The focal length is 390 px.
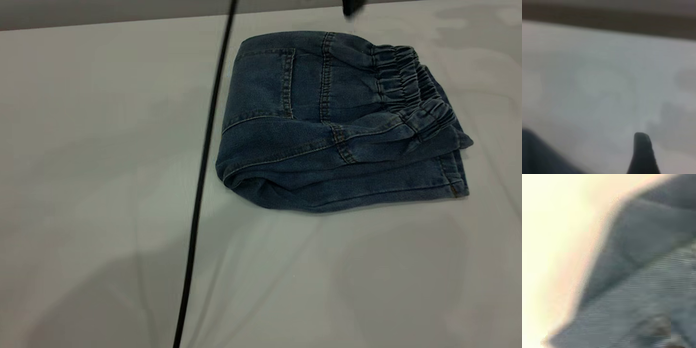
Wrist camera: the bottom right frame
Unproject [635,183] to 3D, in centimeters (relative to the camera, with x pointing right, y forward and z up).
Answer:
(1.8, 27.3, 5.3)

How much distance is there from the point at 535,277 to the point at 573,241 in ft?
0.14

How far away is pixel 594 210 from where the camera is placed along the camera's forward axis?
0.28 metres

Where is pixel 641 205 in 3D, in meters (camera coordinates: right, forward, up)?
(0.022, 0.267, 0.037)

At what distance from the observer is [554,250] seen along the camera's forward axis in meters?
0.29

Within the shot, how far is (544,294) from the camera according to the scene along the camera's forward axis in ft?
0.98

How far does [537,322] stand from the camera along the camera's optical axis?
30.2 centimetres

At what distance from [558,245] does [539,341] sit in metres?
0.08

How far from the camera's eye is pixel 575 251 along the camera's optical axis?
0.29 metres

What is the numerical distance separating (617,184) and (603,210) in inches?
0.83

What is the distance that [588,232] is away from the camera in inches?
11.27

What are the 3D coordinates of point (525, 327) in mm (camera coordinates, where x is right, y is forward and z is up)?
(-64, 305, -51)

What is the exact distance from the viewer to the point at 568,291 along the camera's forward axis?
0.966 ft

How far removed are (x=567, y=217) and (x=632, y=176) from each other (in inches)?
2.15

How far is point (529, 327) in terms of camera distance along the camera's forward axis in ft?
1.00

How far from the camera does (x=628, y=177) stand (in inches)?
10.79
